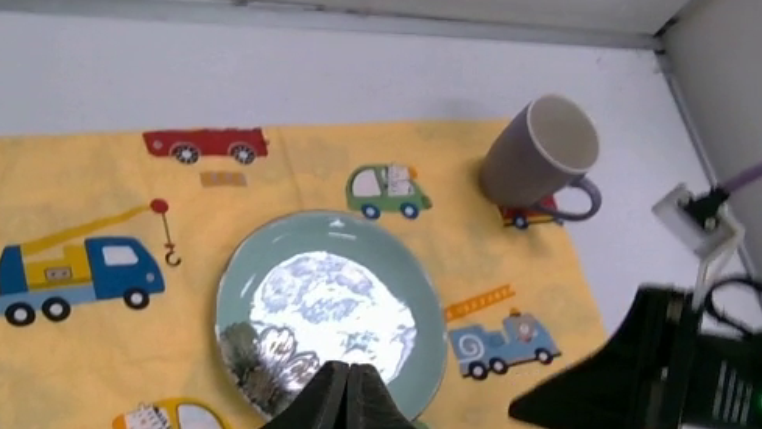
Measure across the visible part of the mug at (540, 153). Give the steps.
True size ≈ 9.2 cm
Edge pixels: (493, 143), (590, 164)
Size in pixels = √((590 - 493)² + (164 - 143)²) = 99 px
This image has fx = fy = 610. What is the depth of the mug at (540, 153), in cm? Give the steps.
Distance from the camera = focal length × true size / size in pixels = 610 × 9.2 / 99 = 56.7 cm
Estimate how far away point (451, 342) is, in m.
0.553
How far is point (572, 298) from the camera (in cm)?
62.6
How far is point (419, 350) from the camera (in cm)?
52.7
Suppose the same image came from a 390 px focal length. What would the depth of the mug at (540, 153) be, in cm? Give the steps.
Distance from the camera = focal length × true size / size in pixels = 390 × 9.2 / 99 = 36.2 cm
